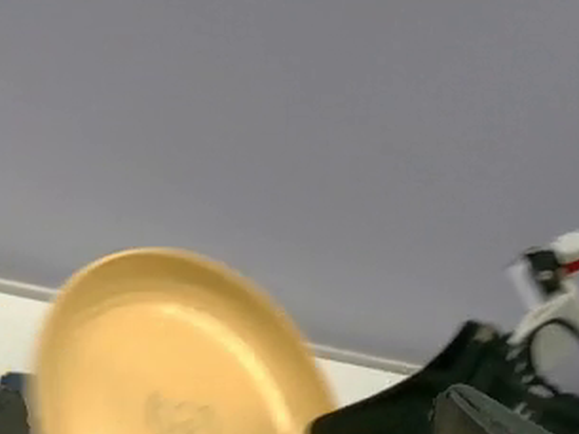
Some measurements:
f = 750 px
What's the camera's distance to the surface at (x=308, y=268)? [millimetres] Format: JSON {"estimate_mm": 842}
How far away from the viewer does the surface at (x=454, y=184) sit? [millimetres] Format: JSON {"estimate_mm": 828}
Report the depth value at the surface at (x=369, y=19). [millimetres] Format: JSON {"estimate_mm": 712}
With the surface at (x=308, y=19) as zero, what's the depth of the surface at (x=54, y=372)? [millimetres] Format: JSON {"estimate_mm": -359}
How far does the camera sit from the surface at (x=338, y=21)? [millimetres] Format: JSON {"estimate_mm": 706}
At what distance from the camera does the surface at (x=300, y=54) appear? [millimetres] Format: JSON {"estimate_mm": 713}
